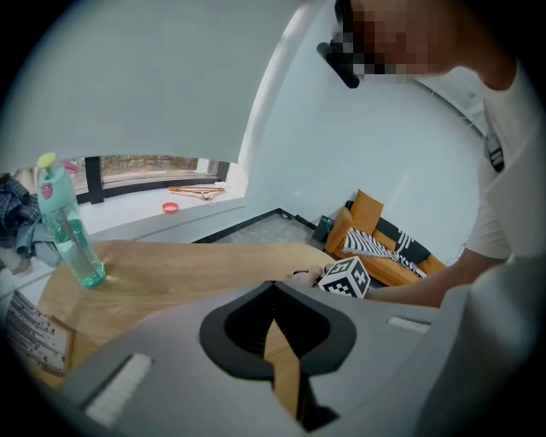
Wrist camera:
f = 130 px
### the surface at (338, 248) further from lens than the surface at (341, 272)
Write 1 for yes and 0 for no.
1

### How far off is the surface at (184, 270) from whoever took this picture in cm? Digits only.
28.7

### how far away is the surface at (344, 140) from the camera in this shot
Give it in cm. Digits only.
139.4

